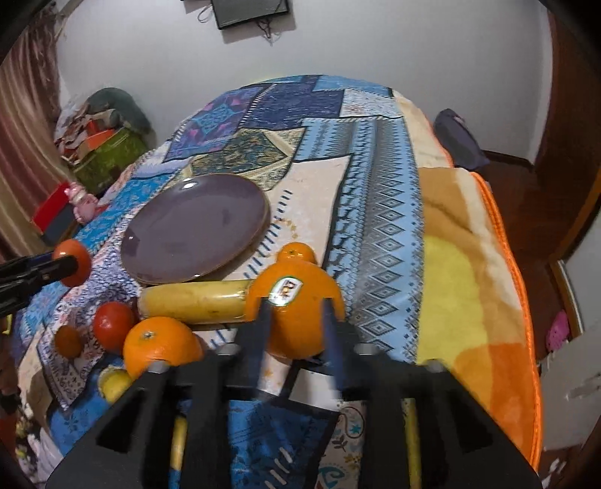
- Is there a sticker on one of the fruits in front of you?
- Yes, one of the fruits has a sticker on it.
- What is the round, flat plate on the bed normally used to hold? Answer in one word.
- Food
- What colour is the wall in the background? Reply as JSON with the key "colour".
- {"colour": "white"}
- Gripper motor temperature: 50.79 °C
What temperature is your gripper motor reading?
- 50.79 °C
- What's the depth to the yellow-orange blanket @ (469, 282)?
- 15.0 centimetres, roughly.
